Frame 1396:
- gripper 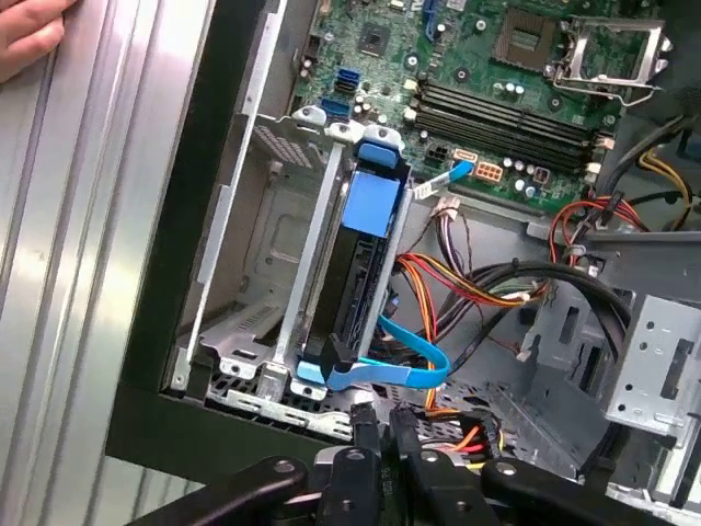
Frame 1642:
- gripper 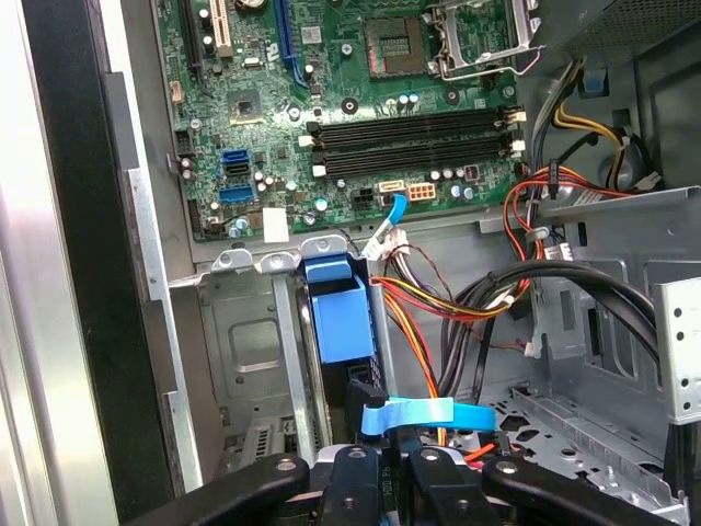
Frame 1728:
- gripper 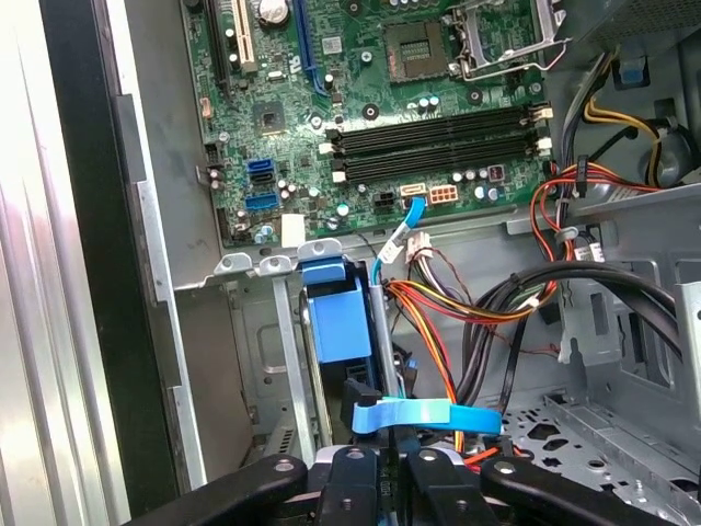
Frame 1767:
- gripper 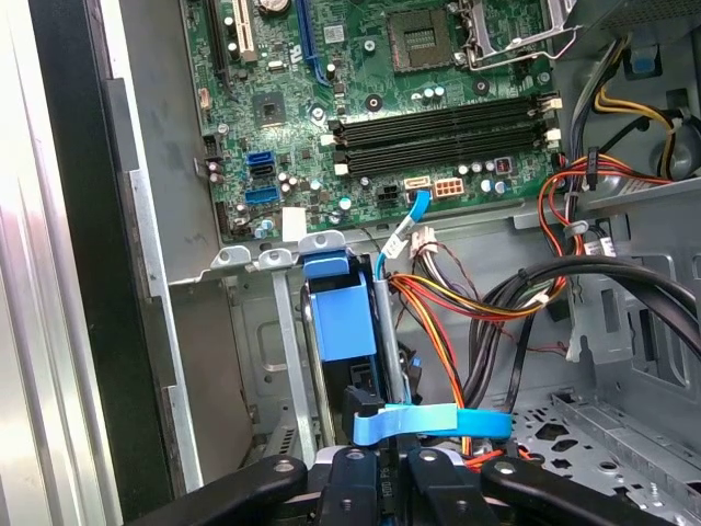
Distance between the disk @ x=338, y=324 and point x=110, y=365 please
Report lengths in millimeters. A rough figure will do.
Approx. 81 millimetres

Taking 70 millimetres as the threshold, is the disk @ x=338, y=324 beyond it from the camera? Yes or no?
Yes

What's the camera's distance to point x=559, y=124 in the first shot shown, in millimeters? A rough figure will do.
Approx. 333 millimetres

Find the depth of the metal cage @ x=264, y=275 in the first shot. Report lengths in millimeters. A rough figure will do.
Approx. 364 millimetres

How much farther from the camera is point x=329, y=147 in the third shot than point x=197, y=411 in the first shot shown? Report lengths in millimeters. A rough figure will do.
106 millimetres

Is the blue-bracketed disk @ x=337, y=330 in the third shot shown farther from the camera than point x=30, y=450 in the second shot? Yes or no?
No

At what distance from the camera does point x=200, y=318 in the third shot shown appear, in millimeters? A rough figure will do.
Approx. 260 millimetres

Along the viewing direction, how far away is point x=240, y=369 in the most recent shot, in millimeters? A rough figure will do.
Approx. 321 millimetres

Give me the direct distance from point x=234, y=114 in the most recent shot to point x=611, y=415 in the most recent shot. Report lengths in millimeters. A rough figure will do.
Approx. 329 millimetres

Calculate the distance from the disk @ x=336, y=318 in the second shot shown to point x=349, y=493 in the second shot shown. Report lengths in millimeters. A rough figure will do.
Approx. 79 millimetres

